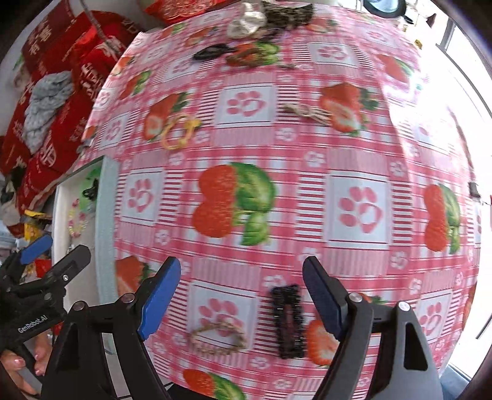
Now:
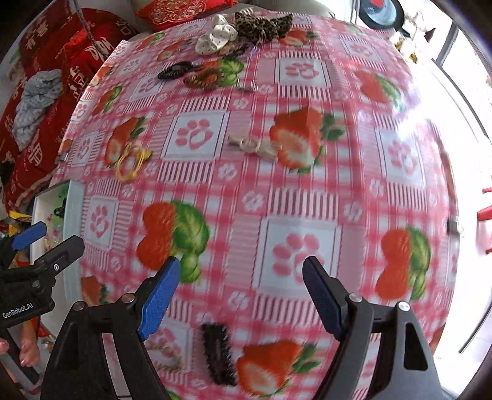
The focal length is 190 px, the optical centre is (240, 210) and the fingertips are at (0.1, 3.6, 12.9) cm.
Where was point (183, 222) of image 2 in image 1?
[246, 183]
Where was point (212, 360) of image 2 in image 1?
[281, 330]
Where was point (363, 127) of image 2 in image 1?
[392, 100]
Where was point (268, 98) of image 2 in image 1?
[309, 74]
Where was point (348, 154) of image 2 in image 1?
[386, 121]
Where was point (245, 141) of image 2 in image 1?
[299, 108]
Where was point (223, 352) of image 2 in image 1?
[294, 318]
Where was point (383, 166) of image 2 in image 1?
[414, 132]
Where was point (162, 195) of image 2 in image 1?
[218, 159]
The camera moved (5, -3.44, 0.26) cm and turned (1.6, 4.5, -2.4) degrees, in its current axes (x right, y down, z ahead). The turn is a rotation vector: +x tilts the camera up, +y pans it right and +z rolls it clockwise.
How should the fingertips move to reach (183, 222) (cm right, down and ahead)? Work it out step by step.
Same point in image 1: (246, 183)
Lens distortion: small
Without the rotation = (246, 183) rotated by (-1.6, -4.5, 2.4) degrees = (232, 188)
Disparity in x = 232 - 183 = 49 px
Pixels from centre = 232 - 240 = -8 px
Depth = (focal length × move right - pixels from centre × move ahead) / disparity = (190 × 5 - (-8) × 0.26) / 49 = (950 - (-2.08)) / 49 = 952.08 / 49 = 19.4 cm
Right of the camera ≈ -6.0 cm
Down from the camera ≈ 1.3 cm
Offset = (right, down, depth) - fingertips = (-6.0, 1.3, 19.4) - (0.1, 3.6, 12.9) = (-6.1, -2.3, 6.5) cm
Between the fingers? no
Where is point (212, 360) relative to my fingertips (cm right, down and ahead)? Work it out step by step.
Same point in image 1: (281, 330)
Lens distortion: too large to triangulate
Depth by eye ≈ 14.4 cm
Right of the camera ≈ -2.9 cm
Down from the camera ≈ 15.0 cm
Offset = (right, down, depth) - fingertips = (-2.9, 15.0, 14.4) - (0.1, 3.6, 12.9) = (-3.0, 11.4, 1.5) cm
Between the fingers? no
